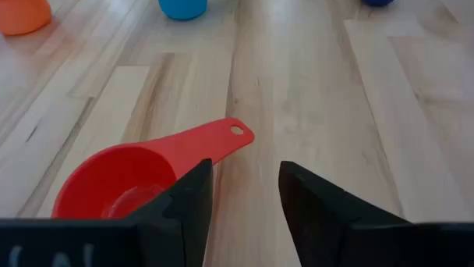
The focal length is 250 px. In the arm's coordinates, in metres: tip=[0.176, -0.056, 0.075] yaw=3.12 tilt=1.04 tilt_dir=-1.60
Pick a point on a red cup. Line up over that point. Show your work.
Red cup: pixel (131, 180)
Going straight down, the gripper lands at: (240, 237)
Offset right in the picture ≈ -0.083 m
Offset up in the picture ≈ 0.036 m
Picture right, in the arm's axes = (cos(yaw), sin(yaw)) = (cos(3.12), sin(3.12)) = (-1.000, 0.022)
Picture up, in the arm's axes = (-sin(yaw), cos(yaw)) = (-0.022, -1.000)
Move = offset right × picture right + offset up × picture up = -0.083 × (-1.000, 0.022) + 0.036 × (-0.022, -1.000) = (0.082, -0.038) m
New position = tip + move = (0.176, -0.056) + (0.082, -0.038) = (0.258, -0.094) m
Length of the move = √(0.082² + (-0.038)²) = 0.090 m
Lined up before moving (within 0.02 m)? 0.090 ≥ 0.02, so no
